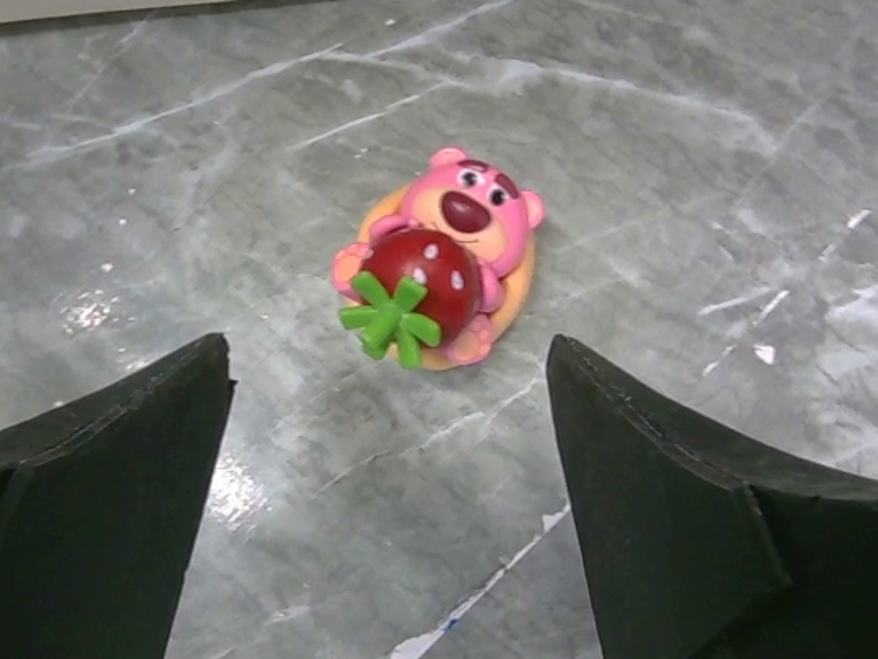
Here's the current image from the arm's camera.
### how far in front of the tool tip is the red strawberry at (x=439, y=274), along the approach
roughly 0.016 m

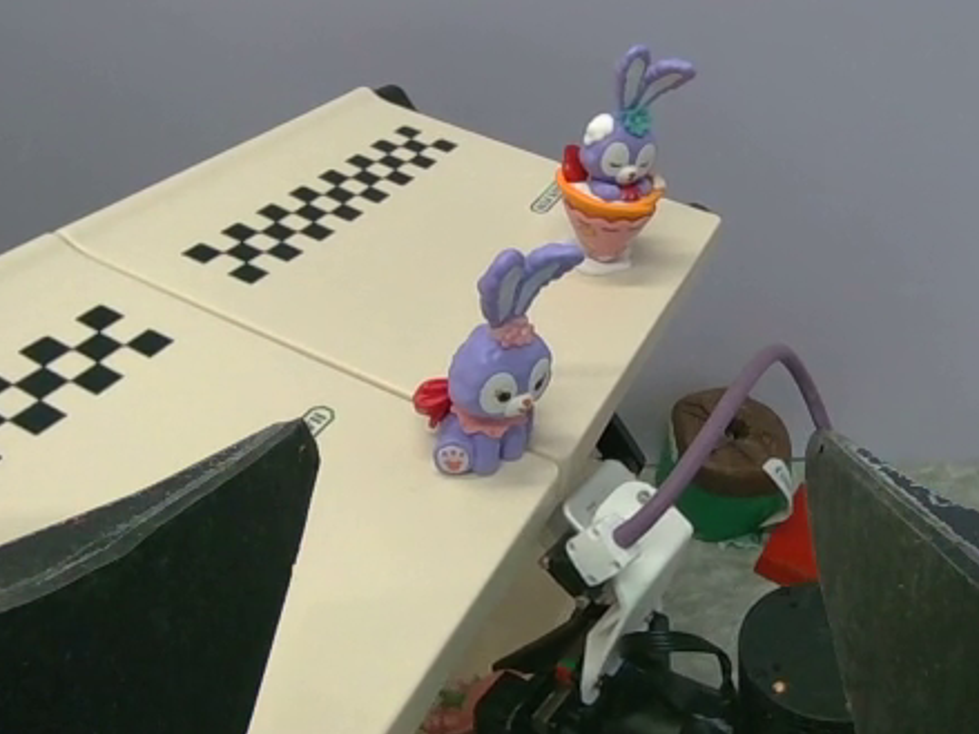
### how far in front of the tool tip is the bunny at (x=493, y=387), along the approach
roughly 0.086 m

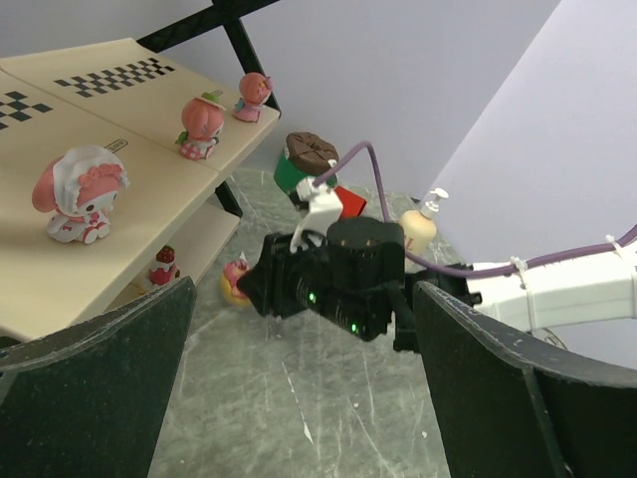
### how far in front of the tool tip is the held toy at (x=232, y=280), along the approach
roughly 0.217 m

